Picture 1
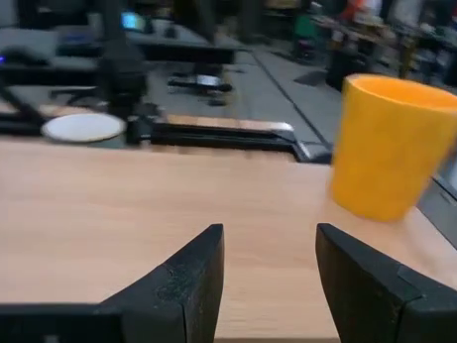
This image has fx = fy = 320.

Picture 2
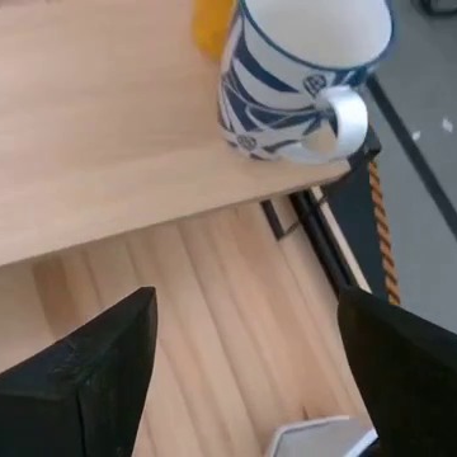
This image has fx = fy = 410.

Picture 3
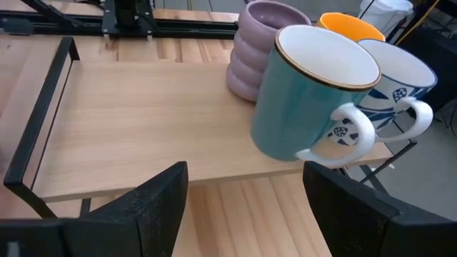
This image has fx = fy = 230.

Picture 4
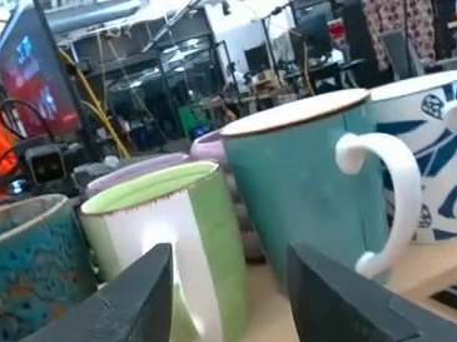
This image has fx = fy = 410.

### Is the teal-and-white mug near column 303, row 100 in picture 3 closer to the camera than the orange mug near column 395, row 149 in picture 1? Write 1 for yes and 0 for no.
1

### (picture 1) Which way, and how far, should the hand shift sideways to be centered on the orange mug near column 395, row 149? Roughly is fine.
Right 0.10 m.

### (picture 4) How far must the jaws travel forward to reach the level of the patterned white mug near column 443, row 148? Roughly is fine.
Around 0.16 m.

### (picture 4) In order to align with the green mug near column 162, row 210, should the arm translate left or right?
Left.

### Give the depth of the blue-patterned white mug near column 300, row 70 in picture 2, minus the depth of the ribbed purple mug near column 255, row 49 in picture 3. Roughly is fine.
-0.06 m.

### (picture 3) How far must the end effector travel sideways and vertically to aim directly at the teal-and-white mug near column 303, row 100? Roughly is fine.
Right 0.05 m, up 0.01 m.

